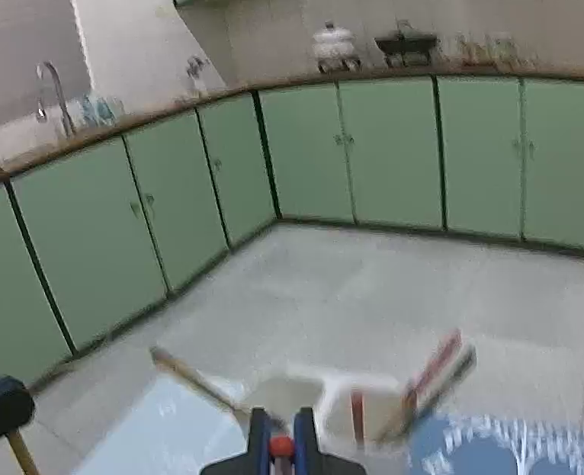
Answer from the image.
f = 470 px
> For my depth test, please say which of the spot at (271,248) and the spot at (23,251) is the farther object.
spot at (271,248)
> quick check: the spot at (308,4) or the spot at (111,248) closer to cam?
spot at (111,248)
> I'd like to know how much farther the spot at (244,5) is than the spot at (324,280) from where the camera is. In metres, please. Round it. Just the number.
0.8
> Quick one: depth of the spot at (188,270)? In metres, please. Round it. Just the number.
2.0
> How far does the spot at (188,270) sit from the spot at (23,251)? In metres, please. Round it. Just the number.
0.8
> Next, the distance between the spot at (308,4) and the spot at (111,248). In metres, please. Round it. Just the number.
1.8
